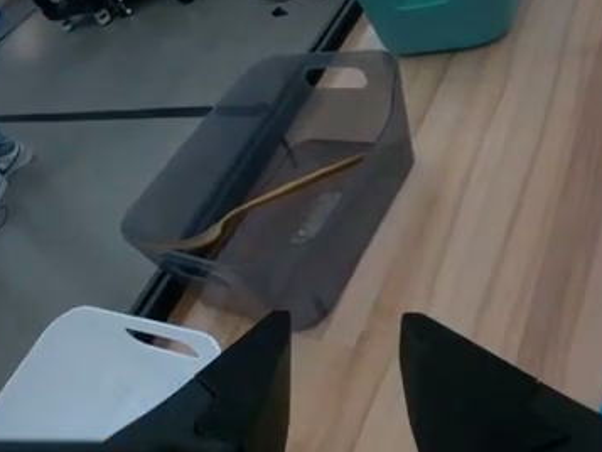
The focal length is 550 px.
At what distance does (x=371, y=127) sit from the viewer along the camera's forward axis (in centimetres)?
42.8

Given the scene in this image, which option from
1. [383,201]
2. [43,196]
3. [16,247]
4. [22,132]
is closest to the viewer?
[383,201]

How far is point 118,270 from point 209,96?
99.2 centimetres

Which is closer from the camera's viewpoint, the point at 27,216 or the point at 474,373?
the point at 474,373

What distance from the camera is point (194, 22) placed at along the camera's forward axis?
3.195 m

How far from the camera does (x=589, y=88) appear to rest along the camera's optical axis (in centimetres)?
39.5

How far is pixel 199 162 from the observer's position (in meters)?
0.432

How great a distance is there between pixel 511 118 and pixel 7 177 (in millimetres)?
2855

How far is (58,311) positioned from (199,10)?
84.09 inches

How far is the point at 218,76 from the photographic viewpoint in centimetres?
261.3

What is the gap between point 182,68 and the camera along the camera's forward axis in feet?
9.281

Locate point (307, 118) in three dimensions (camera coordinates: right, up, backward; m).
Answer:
(0.006, 0.093, -0.481)

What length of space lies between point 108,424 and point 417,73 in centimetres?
37.9

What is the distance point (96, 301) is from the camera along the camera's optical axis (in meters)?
1.817

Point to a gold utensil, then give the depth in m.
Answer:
(302, 182), 0.403 m

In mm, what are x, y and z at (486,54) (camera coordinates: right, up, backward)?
(158, 146, -469)

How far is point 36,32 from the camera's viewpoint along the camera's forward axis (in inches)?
171.27

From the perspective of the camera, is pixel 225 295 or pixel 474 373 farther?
pixel 225 295
